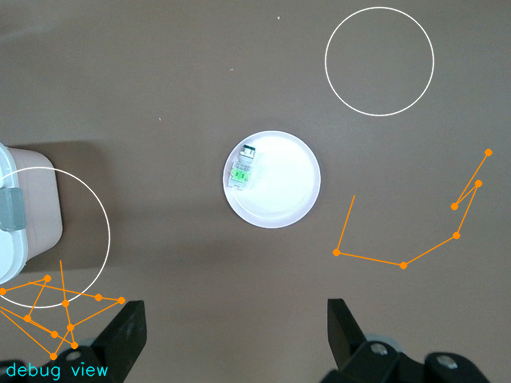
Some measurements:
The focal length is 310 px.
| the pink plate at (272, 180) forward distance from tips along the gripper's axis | 44.2 centimeters. |
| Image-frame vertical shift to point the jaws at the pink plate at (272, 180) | Up. |
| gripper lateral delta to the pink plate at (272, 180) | Right: 4.5 centimeters. |
